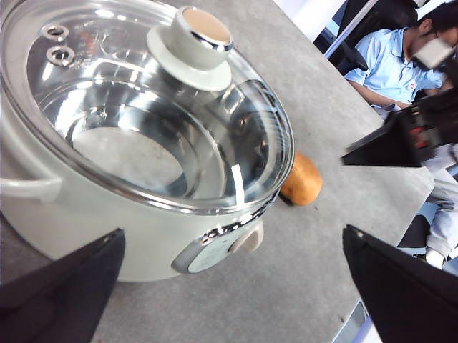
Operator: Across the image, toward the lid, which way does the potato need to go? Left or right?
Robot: left
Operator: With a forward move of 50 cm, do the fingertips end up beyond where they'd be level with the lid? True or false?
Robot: True
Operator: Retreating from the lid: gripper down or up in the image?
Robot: down
